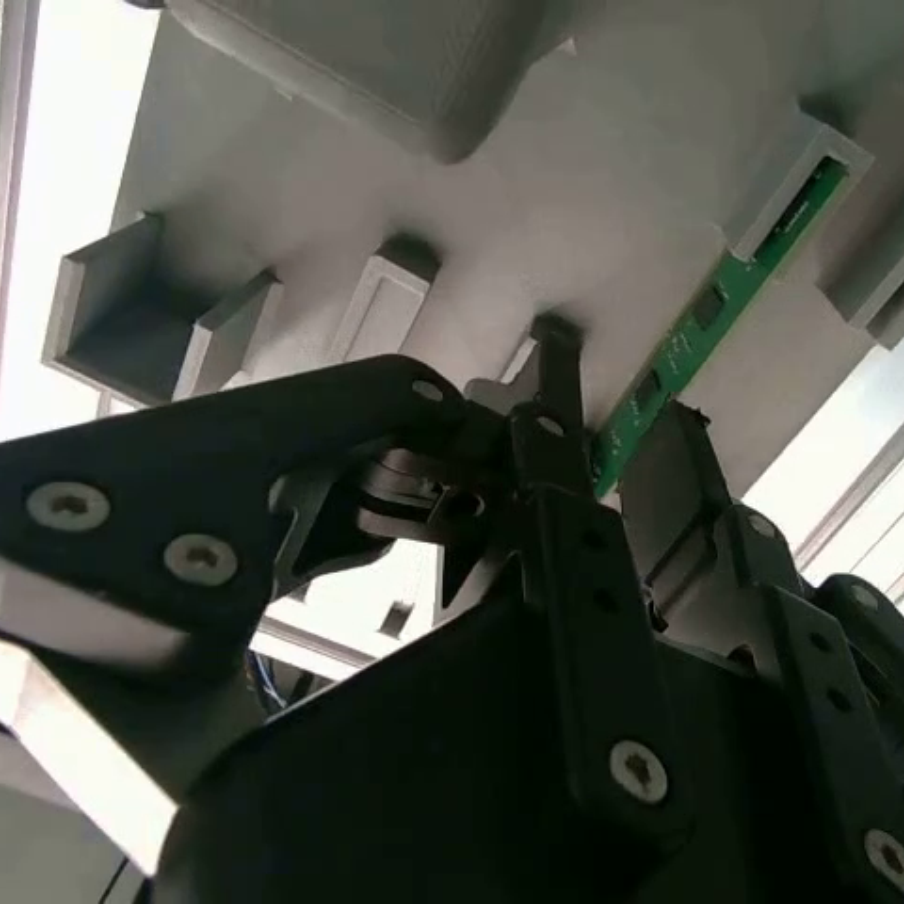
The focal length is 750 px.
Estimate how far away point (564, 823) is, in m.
0.061
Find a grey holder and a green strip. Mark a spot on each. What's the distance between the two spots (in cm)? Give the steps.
Grey holder: pixel (134, 334), depth: about 20.6 cm
Green strip: pixel (737, 281), depth: about 19.2 cm
Offset across the image: about 16.5 cm
Depth offset = 20.6 - 19.2 = 1.4 cm
Total distance = sqrt(offset across the image^2 + depth offset^2) = sqrt(16.5^2 + 1.4^2) = 16.6 cm
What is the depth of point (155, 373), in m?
0.202
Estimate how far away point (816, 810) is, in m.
0.071
